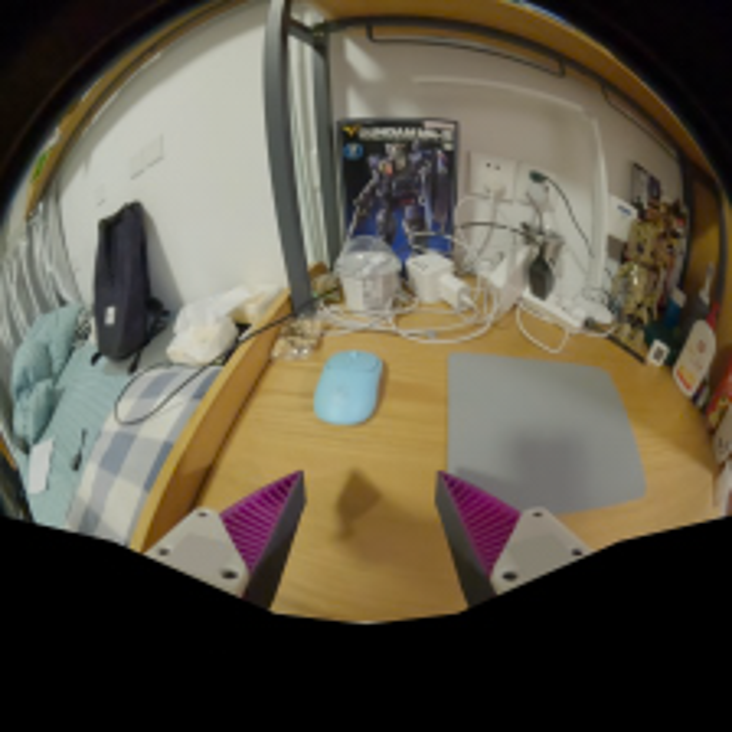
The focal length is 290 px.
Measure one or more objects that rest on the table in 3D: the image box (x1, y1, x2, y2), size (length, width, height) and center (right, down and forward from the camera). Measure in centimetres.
1. light blue computer mouse: [314, 350, 382, 425], [9.5, 6.3, 2.9], [-1.5, 2.4, 30.8] cm

